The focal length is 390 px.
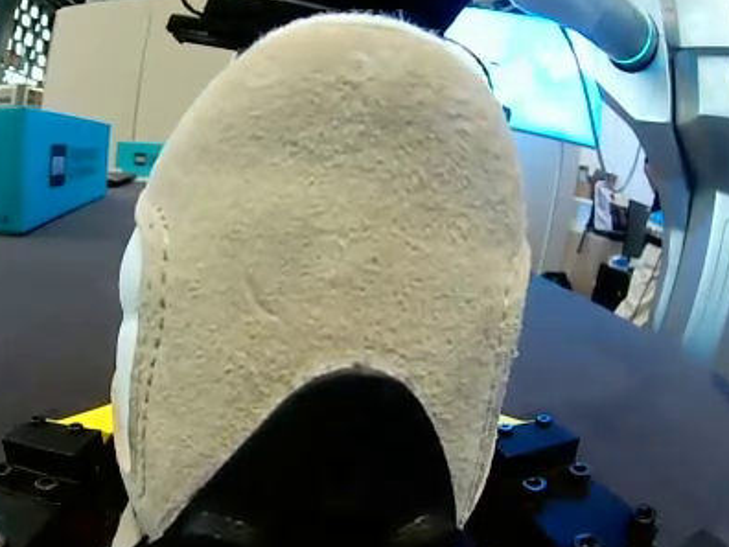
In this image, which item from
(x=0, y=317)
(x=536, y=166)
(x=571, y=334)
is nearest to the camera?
(x=0, y=317)

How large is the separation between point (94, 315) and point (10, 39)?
6.23 meters

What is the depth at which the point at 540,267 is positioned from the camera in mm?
2651

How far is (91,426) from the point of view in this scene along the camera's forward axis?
68 mm

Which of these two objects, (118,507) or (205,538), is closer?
(205,538)

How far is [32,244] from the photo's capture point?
27.7 centimetres

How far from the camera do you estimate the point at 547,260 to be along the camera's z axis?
8.744 ft

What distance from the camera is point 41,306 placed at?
18.0 centimetres

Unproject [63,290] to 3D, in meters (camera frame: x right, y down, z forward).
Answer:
(-0.205, 0.014, 0.210)

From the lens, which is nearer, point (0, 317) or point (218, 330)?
point (218, 330)

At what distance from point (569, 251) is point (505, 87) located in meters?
1.51

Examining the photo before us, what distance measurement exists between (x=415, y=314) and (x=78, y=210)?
577 millimetres

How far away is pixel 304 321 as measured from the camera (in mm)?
52

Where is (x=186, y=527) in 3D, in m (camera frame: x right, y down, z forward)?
(-0.023, 0.037, 0.043)

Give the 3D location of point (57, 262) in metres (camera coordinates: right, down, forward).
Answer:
(-0.254, -0.006, 0.253)

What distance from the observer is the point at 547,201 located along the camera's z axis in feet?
8.27

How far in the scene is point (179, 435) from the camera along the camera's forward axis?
49 millimetres

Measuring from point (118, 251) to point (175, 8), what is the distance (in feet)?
7.78

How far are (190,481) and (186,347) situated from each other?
0.02 meters

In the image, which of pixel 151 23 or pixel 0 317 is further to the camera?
pixel 151 23

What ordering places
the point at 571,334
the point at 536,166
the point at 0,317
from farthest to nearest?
1. the point at 536,166
2. the point at 571,334
3. the point at 0,317

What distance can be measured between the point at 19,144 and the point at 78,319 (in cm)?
25.2

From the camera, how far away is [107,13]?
5.576 feet
